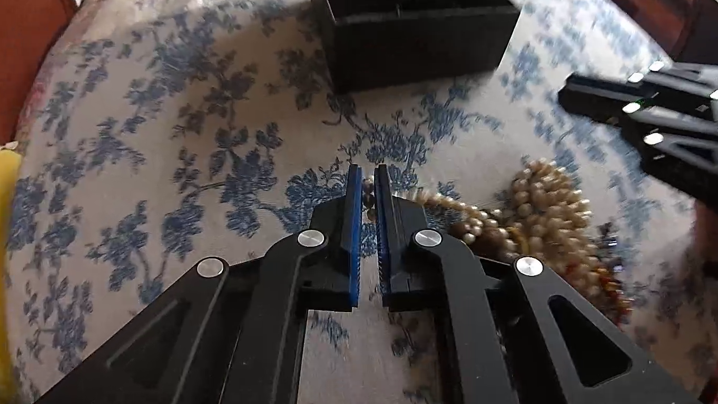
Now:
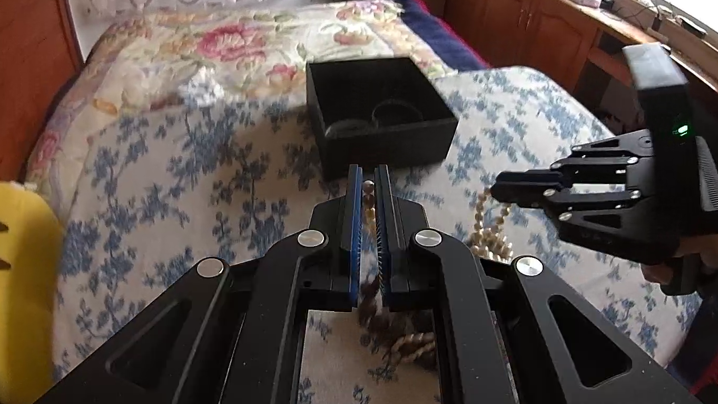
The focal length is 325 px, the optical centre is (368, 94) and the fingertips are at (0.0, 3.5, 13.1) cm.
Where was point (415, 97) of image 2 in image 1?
out of view
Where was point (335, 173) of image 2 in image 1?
[349, 82]
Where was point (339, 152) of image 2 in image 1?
[358, 54]
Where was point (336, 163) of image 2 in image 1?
[351, 66]
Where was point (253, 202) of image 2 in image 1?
[230, 131]
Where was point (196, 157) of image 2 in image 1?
[162, 77]
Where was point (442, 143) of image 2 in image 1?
[496, 45]
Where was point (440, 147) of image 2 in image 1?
[492, 51]
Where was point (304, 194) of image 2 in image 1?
[305, 114]
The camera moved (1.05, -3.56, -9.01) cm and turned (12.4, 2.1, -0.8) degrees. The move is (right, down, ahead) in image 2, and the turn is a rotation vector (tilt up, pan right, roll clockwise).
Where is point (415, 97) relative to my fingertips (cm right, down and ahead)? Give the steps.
Match in image 1: out of view, so can't triangulate
Estimated depth ~ 37.9 cm
Right of the camera = (x - centre x) * depth / focal length = (415 - 368) * 37.9 / 325 = 5.5 cm
Down from the camera = (y - centre y) * depth / focal length = (97 - 94) * 37.9 / 325 = 0.3 cm
Offset = (right, down, depth) - fingertips = (5.5, 0.3, 37.9) - (0.0, 3.5, 13.1) = (5.5, -3.2, 24.8) cm
Between the fingers? no
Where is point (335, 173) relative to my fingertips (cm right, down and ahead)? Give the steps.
Match in image 1: (349, 82)
Lens distortion: too large to triangulate
Estimated depth ~ 29.0 cm
Right of the camera ~ -3.0 cm
Down from the camera ~ 7.2 cm
Offset = (right, down, depth) - fingertips = (-3.0, 7.2, 29.0) - (0.0, 3.5, 13.1) = (-3.0, 3.7, 15.9) cm
Between the fingers? no
